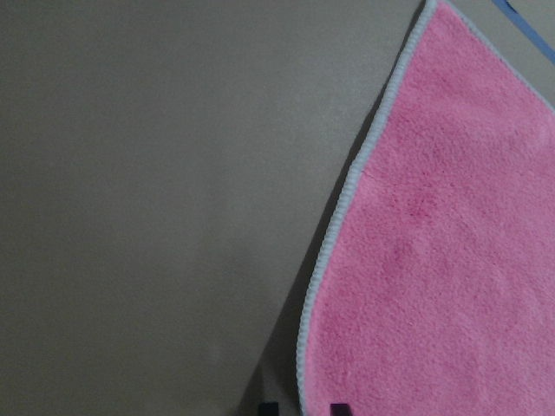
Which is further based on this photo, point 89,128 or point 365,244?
point 365,244

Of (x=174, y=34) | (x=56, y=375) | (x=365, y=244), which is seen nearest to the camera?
(x=56, y=375)

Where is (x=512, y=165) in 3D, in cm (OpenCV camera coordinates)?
(14.1, -2.6, 24.2)

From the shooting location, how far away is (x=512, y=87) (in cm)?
25.3

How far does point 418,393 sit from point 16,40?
8.78 inches

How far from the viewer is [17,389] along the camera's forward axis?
0.13m

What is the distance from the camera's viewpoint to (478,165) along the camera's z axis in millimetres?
228

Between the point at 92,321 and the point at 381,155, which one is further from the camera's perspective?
the point at 381,155

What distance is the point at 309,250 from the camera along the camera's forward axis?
182 millimetres

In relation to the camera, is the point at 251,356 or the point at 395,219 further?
the point at 395,219

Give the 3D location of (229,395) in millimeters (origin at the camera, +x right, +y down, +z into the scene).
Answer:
(-19, 74, 160)

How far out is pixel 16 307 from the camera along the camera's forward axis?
13.3 centimetres

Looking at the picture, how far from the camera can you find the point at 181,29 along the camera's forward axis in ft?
0.55

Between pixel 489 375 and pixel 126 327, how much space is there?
0.19 m

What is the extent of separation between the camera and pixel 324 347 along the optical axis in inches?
6.88

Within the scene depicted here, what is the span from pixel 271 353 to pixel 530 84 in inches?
9.41

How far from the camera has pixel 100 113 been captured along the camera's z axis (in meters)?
0.15

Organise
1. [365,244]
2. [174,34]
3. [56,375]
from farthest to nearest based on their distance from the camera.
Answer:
[365,244] → [174,34] → [56,375]

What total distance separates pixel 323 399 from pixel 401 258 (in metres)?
0.07

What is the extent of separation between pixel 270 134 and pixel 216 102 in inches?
1.06

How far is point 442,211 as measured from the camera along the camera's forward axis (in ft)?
0.69

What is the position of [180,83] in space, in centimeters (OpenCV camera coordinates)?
(-3.9, -5.2, 16.4)

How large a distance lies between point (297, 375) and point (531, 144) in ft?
0.68
